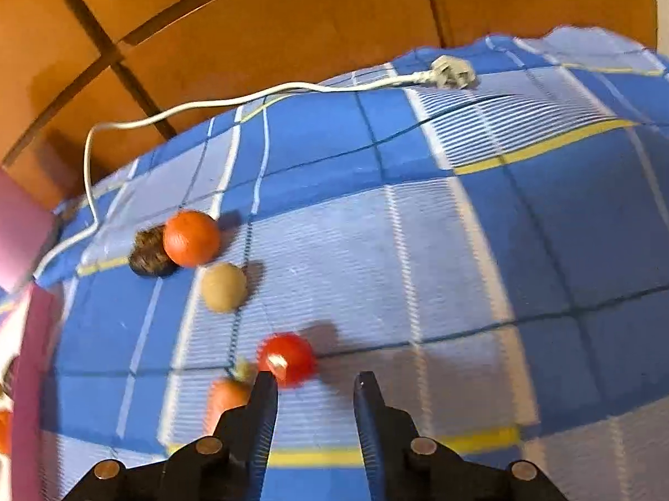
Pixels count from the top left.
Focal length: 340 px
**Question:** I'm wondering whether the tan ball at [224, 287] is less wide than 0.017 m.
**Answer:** no

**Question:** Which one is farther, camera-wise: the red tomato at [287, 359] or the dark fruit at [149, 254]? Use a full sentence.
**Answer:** Of the two, the red tomato at [287, 359] and the dark fruit at [149, 254], the farther is the dark fruit.

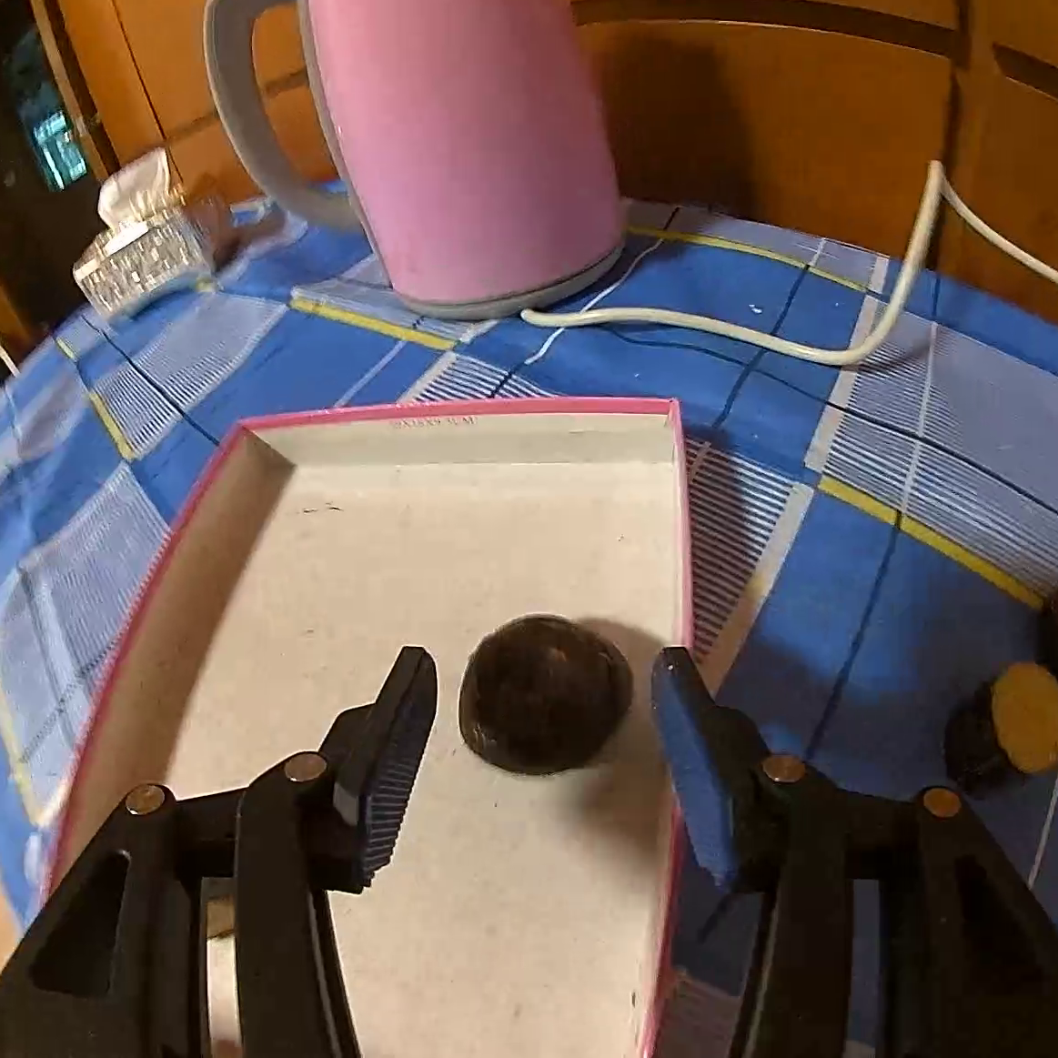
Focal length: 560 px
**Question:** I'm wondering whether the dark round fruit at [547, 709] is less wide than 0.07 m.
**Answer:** yes

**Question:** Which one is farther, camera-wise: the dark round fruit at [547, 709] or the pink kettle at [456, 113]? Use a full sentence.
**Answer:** Of the two, the dark round fruit at [547, 709] and the pink kettle at [456, 113], the farther is the pink kettle.

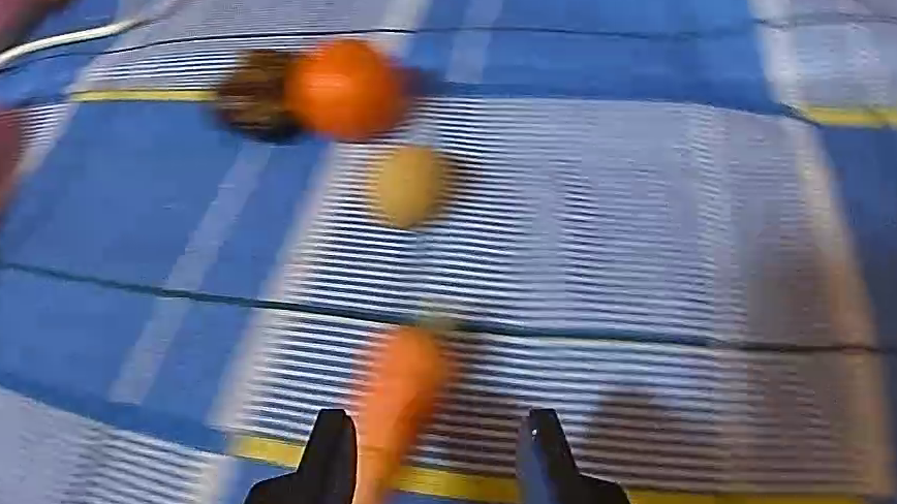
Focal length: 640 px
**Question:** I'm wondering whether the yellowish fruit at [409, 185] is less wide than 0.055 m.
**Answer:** yes

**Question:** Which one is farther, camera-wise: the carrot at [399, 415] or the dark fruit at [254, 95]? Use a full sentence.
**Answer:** Of the two, the carrot at [399, 415] and the dark fruit at [254, 95], the farther is the dark fruit.

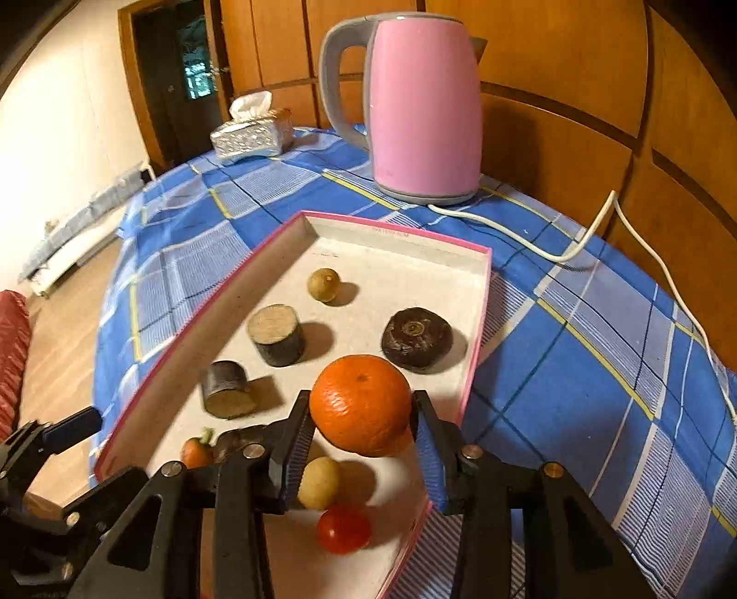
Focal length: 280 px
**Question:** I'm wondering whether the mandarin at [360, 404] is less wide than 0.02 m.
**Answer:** no

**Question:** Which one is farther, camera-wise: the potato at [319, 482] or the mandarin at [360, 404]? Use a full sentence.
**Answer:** Of the two, the potato at [319, 482] and the mandarin at [360, 404], the farther is the potato.

